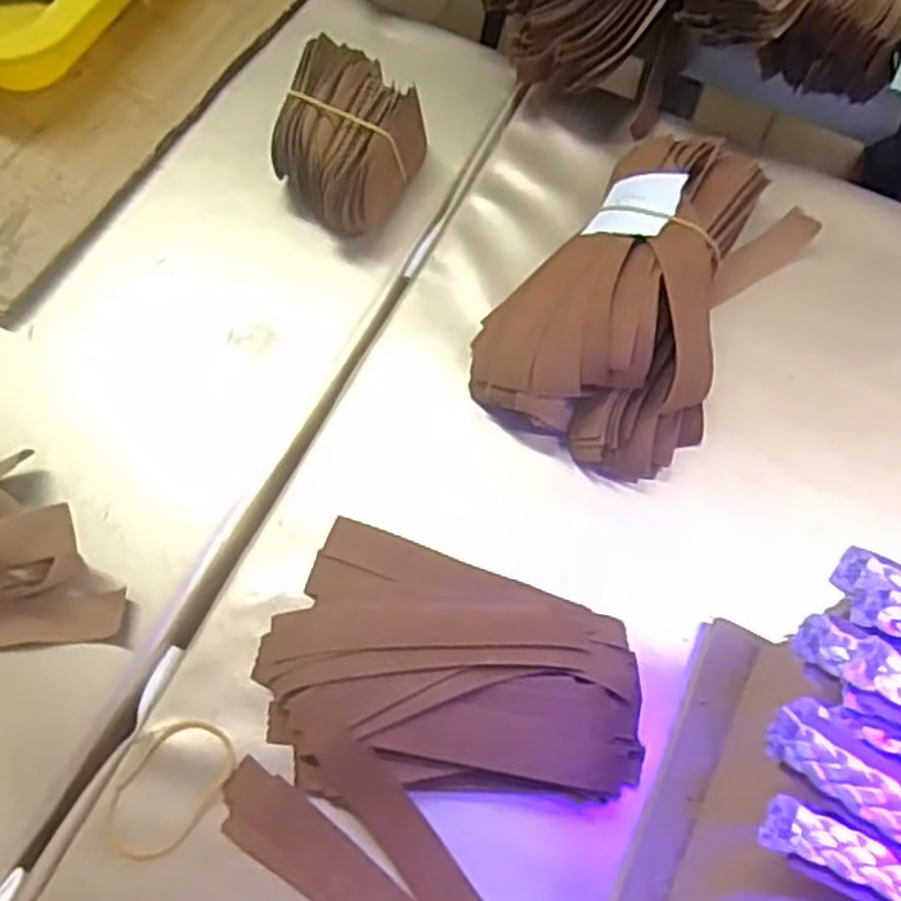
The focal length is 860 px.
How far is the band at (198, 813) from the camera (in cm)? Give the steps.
Opposite edges: (208, 721), (127, 859)
Physical size ≈ 5.9 cm
Size in the image = √((208 − 127)² + (859 − 721)²) = 160 px
Depth = focal length × physical size / size in the image = 860 × 5.9 / 160 = 31.7 cm
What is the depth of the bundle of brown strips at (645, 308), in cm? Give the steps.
Opposite edges: (752, 159), (573, 459)
Physical size ≈ 15.6 cm
Size in the image = √((752 − 573)² + (459 − 159)²) = 349 px
Depth = focal length × physical size / size in the image = 860 × 15.6 / 349 = 38.4 cm
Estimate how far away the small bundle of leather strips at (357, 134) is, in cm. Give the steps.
Opposite edges: (378, 61), (294, 199)
Physical size ≈ 7.8 cm
Size in the image = √((378 − 294)² + (199 − 61)²) = 162 px
Depth = focal length × physical size / size in the image = 860 × 7.8 / 162 = 41.4 cm
